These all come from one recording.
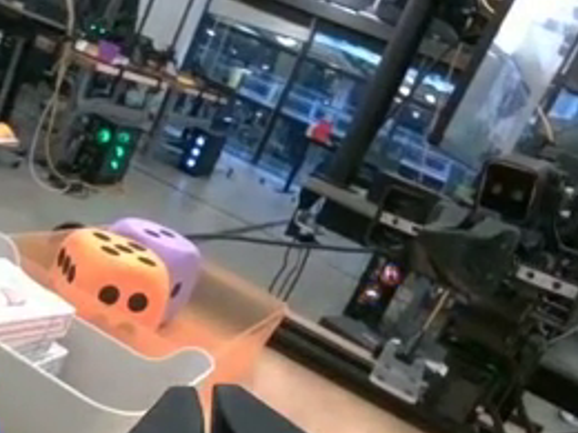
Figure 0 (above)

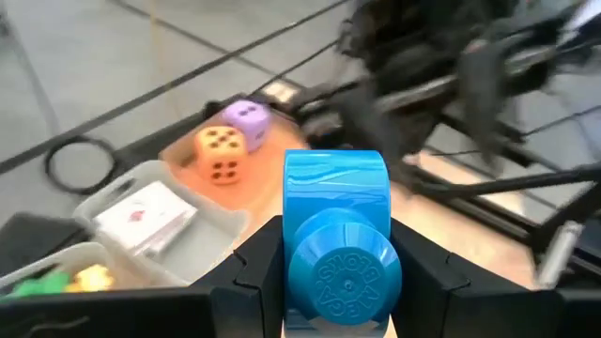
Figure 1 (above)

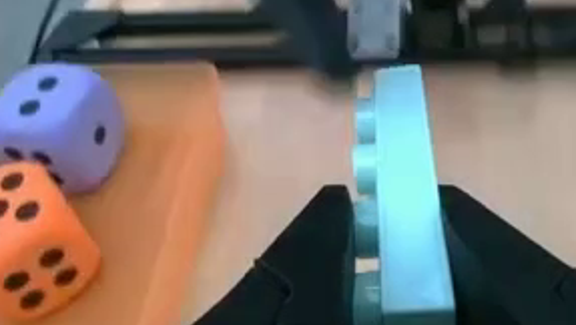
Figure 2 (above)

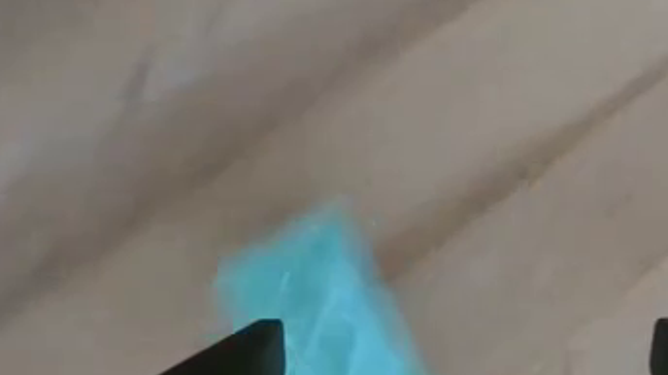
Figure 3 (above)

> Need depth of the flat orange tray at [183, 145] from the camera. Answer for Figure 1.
0.56m.
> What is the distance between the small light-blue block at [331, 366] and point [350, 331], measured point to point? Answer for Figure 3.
0.01m.
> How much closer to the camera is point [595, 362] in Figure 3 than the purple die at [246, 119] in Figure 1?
0.43m.
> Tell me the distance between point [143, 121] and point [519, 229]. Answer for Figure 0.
4.46m.
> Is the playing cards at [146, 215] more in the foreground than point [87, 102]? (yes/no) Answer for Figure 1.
Yes.
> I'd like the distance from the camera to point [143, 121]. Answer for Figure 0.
4.84m.
